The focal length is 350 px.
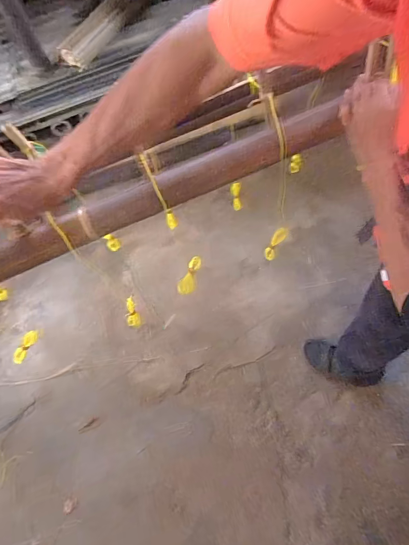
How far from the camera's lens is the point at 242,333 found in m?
1.260

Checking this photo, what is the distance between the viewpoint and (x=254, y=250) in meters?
1.371

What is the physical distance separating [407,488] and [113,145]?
123.2cm

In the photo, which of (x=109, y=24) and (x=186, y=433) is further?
(x=109, y=24)

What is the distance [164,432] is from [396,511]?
72.6cm

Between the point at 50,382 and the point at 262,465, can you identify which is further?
the point at 50,382

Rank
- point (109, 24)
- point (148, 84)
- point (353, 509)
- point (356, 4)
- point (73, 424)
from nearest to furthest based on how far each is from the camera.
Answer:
point (356, 4) < point (148, 84) < point (353, 509) < point (73, 424) < point (109, 24)

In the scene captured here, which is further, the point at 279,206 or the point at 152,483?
the point at 279,206

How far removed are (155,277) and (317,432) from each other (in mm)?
777

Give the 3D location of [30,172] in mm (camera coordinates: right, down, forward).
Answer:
(-191, -109, 383)

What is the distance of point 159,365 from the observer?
1.226 meters

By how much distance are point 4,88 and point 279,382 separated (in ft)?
4.662

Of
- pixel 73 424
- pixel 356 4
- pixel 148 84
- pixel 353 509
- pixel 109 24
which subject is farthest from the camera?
pixel 109 24

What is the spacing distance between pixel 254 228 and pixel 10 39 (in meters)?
1.211

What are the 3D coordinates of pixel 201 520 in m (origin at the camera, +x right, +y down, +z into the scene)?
(-0.010, 0.761, 1.074)

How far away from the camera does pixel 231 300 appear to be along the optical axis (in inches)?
51.88

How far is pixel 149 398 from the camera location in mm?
1192

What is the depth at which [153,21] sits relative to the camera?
1371 mm

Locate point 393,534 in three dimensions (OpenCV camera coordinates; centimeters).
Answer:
(53.8, 74.5, 99.3)

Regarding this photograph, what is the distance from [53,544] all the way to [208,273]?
997mm

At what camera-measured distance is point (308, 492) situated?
3.487 ft

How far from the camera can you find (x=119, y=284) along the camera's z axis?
140.6 cm

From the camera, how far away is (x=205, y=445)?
3.794 ft
